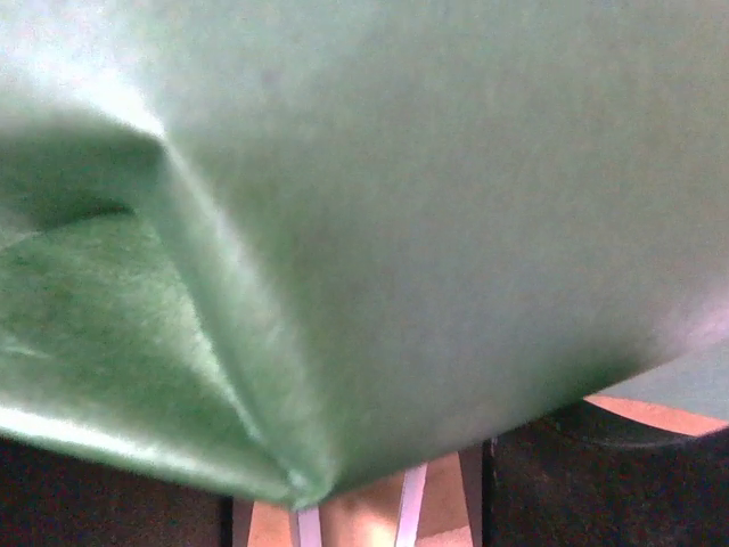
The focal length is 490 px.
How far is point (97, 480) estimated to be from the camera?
53 millimetres

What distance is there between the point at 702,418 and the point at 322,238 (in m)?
0.140

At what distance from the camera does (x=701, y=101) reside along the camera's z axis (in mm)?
61

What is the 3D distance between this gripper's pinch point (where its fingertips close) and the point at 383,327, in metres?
0.092

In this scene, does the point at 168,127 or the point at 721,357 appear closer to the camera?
the point at 168,127

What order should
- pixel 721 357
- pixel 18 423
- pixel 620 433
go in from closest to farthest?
pixel 18 423, pixel 620 433, pixel 721 357

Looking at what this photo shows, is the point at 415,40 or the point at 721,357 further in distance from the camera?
the point at 721,357

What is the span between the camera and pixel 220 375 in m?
0.060

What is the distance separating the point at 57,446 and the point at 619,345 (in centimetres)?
6.7

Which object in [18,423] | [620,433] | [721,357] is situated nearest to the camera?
[18,423]

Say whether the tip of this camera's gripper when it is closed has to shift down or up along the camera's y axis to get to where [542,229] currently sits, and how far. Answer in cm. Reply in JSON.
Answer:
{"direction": "up", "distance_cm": 2.3}

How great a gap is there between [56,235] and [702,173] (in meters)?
0.084

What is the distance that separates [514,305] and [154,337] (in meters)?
0.044

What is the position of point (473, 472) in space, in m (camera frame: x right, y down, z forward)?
(0.025, 0.047, 0.114)

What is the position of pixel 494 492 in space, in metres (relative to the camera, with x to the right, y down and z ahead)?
(0.026, 0.044, 0.098)

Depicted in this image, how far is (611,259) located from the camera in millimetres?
62

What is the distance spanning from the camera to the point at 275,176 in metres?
0.055

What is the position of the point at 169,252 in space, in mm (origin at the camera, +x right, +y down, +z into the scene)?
(-24, -3, 61)

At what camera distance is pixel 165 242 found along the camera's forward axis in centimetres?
6.1

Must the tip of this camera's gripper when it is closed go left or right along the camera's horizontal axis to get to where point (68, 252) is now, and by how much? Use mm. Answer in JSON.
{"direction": "left", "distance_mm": 36}

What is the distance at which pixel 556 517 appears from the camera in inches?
2.68

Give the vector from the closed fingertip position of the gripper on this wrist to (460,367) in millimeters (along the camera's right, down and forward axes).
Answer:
(14, -6, -88)

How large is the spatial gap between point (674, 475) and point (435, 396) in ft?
0.086

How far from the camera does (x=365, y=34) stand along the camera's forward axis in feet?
0.177

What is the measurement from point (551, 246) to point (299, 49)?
3.7 centimetres

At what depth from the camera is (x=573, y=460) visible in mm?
62
